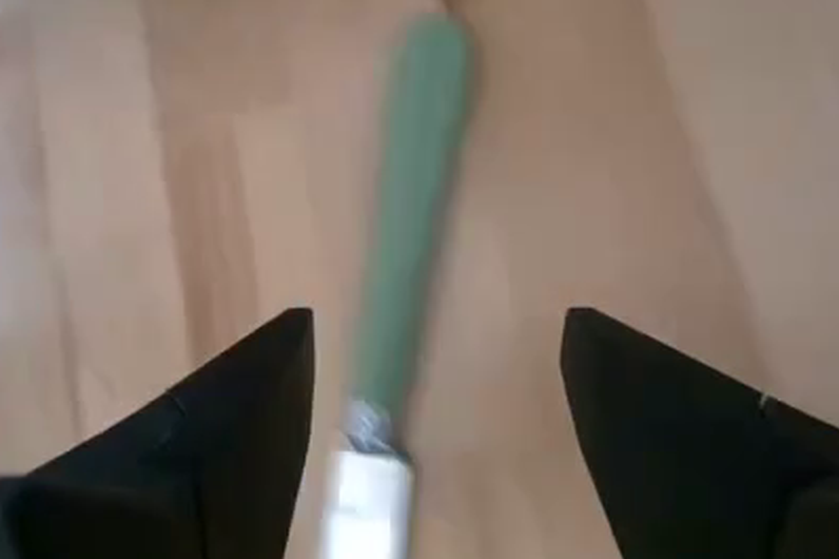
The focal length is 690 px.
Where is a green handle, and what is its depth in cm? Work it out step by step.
Pixel: (431, 76)
Edge pixels: (386, 415), (439, 16)
Size in pixels = √((439 − 386)² + (415 − 16)²) = 403 px
Physical size ≈ 10.1 cm
Depth = focal length × physical size ÷ size in pixels = 690 × 10.1 ÷ 403 = 17.3 cm
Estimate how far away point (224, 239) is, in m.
0.194
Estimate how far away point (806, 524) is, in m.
0.055
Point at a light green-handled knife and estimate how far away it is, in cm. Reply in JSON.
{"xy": [365, 536], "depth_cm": 16.5}
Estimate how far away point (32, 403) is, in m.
0.216
